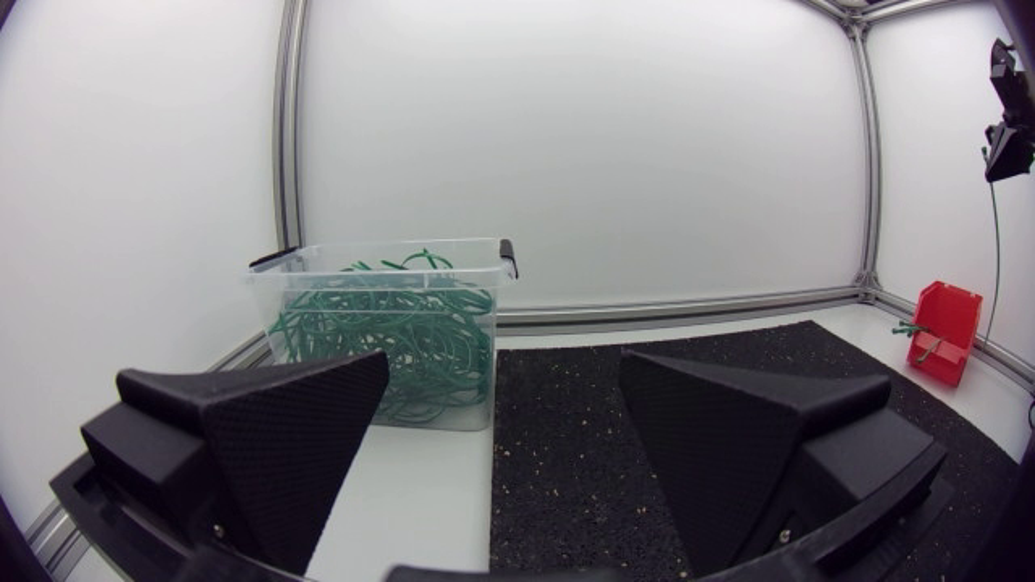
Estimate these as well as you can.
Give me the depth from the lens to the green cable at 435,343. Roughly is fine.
32 centimetres
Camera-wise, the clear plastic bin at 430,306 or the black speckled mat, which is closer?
the black speckled mat
